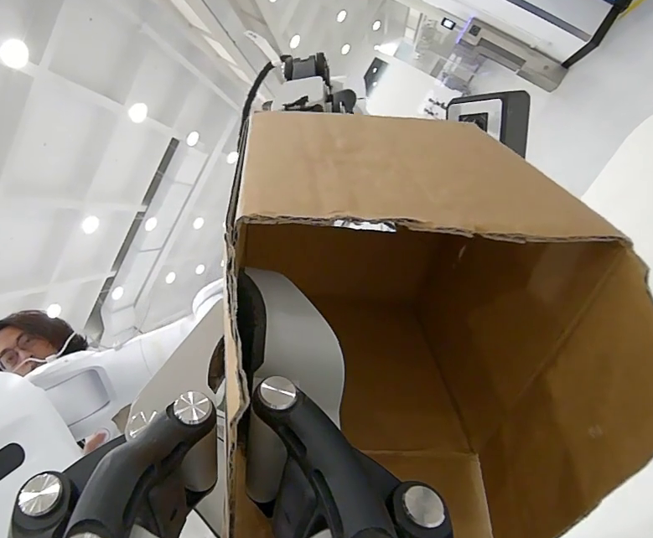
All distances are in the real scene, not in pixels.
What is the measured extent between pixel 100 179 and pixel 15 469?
4181 mm

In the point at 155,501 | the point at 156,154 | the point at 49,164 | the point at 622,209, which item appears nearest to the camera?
the point at 155,501

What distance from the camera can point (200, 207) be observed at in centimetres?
556.3

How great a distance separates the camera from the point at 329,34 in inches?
216.41

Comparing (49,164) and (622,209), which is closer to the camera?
(622,209)

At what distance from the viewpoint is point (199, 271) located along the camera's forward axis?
5.983m

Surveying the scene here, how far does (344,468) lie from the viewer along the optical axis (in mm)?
74

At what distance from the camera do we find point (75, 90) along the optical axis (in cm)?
310.6

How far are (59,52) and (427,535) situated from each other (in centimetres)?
391.2

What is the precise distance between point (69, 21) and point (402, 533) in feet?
12.896

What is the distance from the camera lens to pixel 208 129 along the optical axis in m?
4.924

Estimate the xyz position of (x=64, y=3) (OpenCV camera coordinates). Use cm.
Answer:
(-194.6, -200.5, 271.5)

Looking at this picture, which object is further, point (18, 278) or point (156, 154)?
point (156, 154)

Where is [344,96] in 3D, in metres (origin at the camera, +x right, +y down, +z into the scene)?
(0.007, -0.094, 0.228)

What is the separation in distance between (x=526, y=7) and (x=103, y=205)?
4.289 m

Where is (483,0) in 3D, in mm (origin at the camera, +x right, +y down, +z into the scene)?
(1291, -2253, 3664)

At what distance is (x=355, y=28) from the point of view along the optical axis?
5516mm

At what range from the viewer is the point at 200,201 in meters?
5.536

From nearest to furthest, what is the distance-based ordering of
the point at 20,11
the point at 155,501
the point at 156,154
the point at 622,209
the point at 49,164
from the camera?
the point at 155,501
the point at 622,209
the point at 20,11
the point at 49,164
the point at 156,154

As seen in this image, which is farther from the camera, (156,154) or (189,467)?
(156,154)

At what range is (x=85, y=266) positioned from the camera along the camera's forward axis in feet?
13.390

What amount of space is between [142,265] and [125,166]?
148.7 cm
